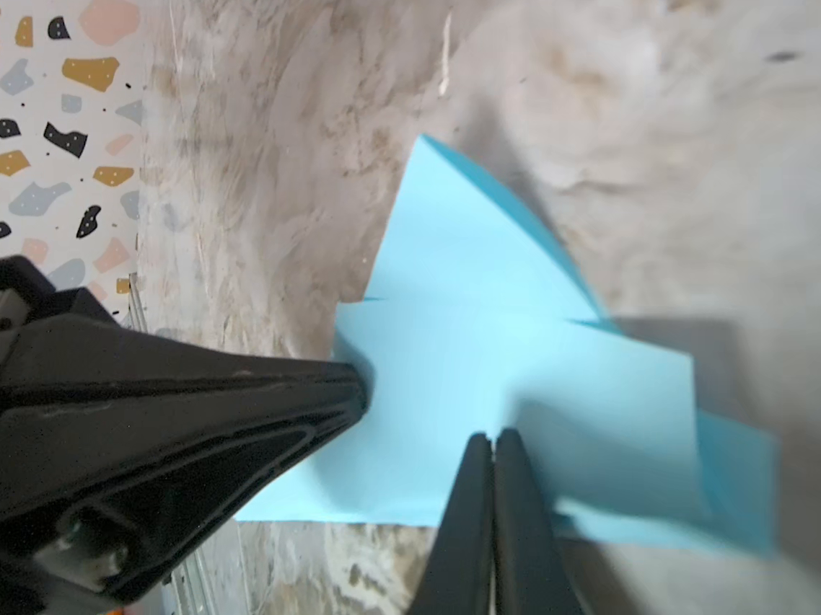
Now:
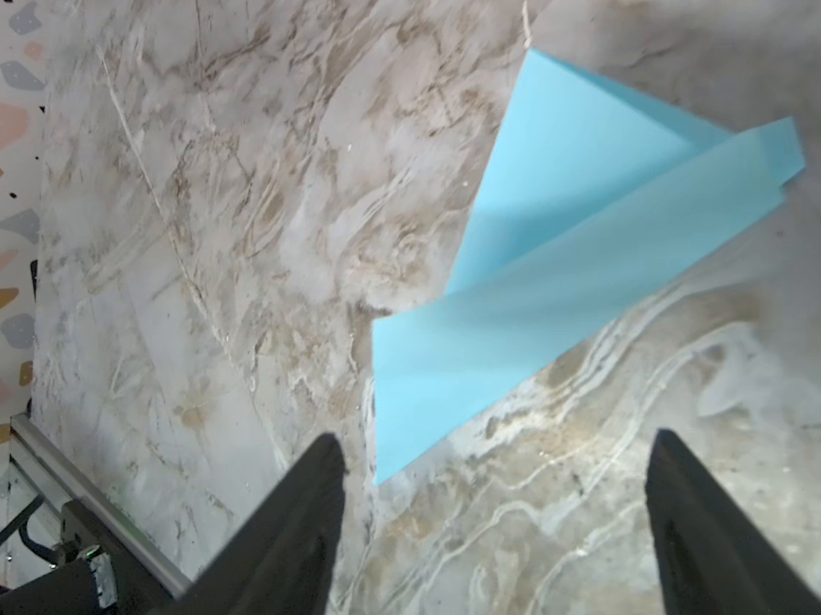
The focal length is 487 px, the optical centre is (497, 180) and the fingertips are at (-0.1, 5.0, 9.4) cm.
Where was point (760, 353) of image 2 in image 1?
out of view
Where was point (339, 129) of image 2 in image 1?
[282, 124]
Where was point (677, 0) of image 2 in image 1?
[655, 92]
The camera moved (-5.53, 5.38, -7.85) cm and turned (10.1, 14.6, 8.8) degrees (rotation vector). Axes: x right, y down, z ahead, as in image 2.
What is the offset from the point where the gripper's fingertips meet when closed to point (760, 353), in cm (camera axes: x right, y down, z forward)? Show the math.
In image 1: out of view, so can't triangulate
Estimated depth: about 14.1 cm
Right of the camera: about 7.6 cm
Down from the camera: about 4.7 cm
From the fingertips = (right, down, depth) - fingertips = (7.6, 4.7, 14.1) - (-0.1, 5.0, 9.4) = (7.7, -0.3, 4.7) cm
Between the fingers? no
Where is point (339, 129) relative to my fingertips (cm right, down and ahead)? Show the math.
In image 1: (282, 124)
Lens distortion: small
With the camera's turn undone = (282, 124) rotated by (-10.1, -14.6, -8.8) degrees = (110, 258)
Disparity in x = 110 - 339 = -229 px
Pixels from centre = 110 - 497 = -387 px
Depth = (focal length * move right - pixels from centre * move ahead) / disparity = (487 * (-5.53) - (-387) * (-7.85)) / (-229) = (-2693.11 - 3037.95) / (-229) = -5731.06 / (-229) = 25.0 cm
Right of the camera: about -8.1 cm
Down from the camera: about -2.4 cm
From the fingertips = (right, down, depth) - fingertips = (-8.1, -2.4, 25.0) - (-0.1, 5.0, 9.4) = (-8.0, -7.4, 15.6) cm
Between the fingers? no
